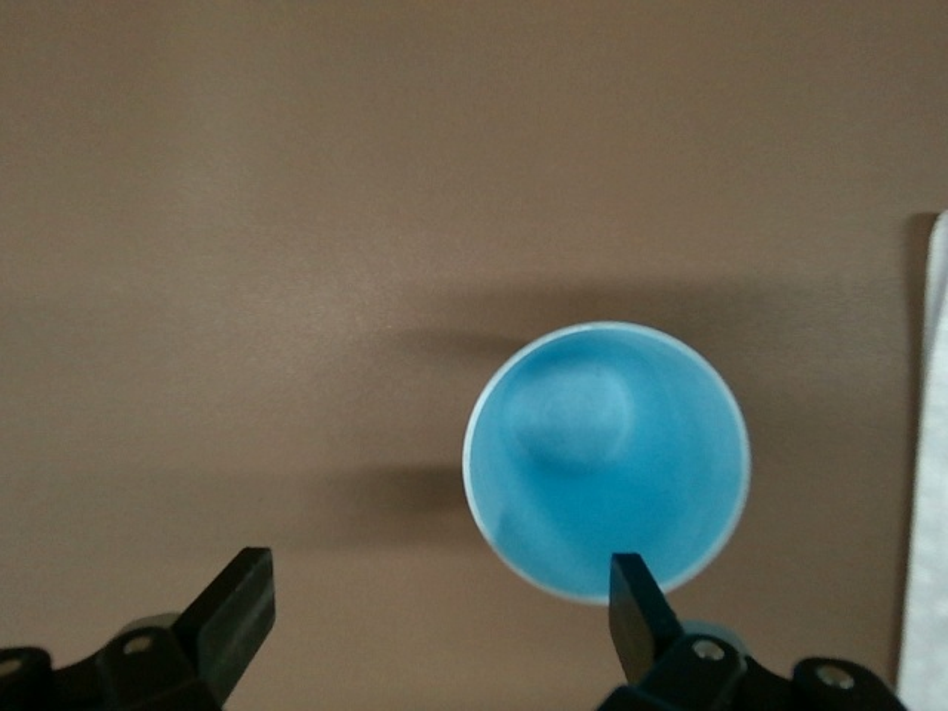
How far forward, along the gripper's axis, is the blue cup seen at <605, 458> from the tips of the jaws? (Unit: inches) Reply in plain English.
Ignoring sideways offset, the blue cup seen at <605, 458> is ahead of the fingertips along the tool axis by 2.8 inches.
